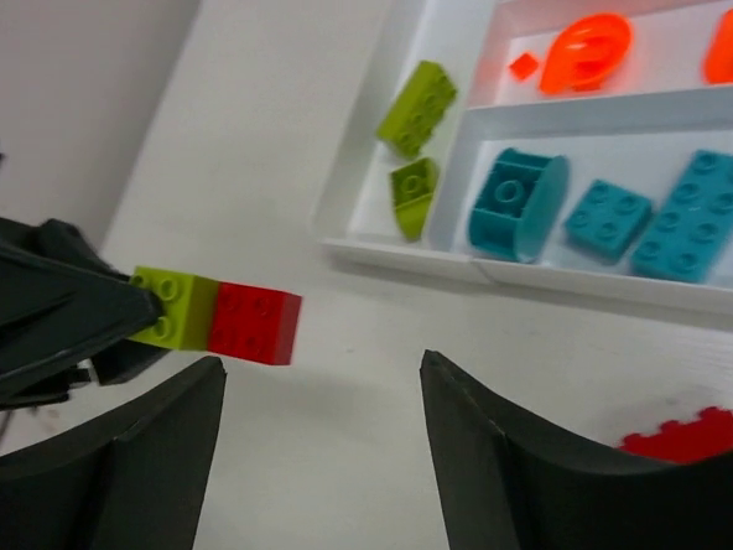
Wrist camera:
Hey, the gripper's getting a bit close to the lime brick at (x=186, y=296) — which way should it scoot sideways to back off?
Answer: Right.
Down or up: in the picture, where is the lime brick at (x=186, y=296) compared with the white compartmented plastic tray at (x=632, y=133)?
Answer: Down.
Judging by the picture, is the white compartmented plastic tray at (x=632, y=133) right of the gripper or left of it?
Answer: Right.
If the camera-carrying gripper advances 7.2 cm, do the fingertips stop short of the point even with the lime brick at (x=186, y=296)? (yes/no)
Answer: No.
